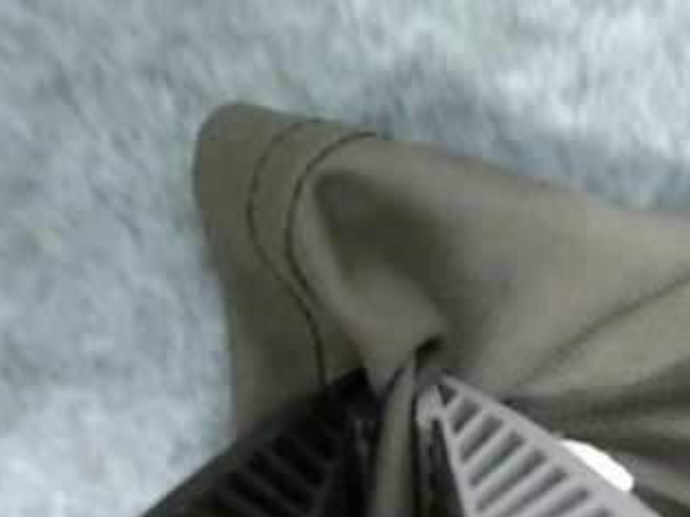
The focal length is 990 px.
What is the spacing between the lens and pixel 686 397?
12.8 cm

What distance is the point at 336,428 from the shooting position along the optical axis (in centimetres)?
11.8

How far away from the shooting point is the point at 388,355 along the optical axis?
0.415 feet

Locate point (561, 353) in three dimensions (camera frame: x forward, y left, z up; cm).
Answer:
(12.7, -2.8, -1.2)

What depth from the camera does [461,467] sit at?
10.6cm

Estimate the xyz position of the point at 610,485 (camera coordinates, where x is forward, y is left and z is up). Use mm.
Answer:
(101, -27, -23)

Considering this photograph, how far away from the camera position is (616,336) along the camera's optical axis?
127mm

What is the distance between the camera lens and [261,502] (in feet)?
0.34

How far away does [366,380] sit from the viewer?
0.418 feet

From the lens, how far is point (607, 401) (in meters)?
0.13

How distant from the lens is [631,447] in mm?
130

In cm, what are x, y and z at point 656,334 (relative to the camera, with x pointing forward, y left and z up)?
(12.6, -4.0, -1.0)
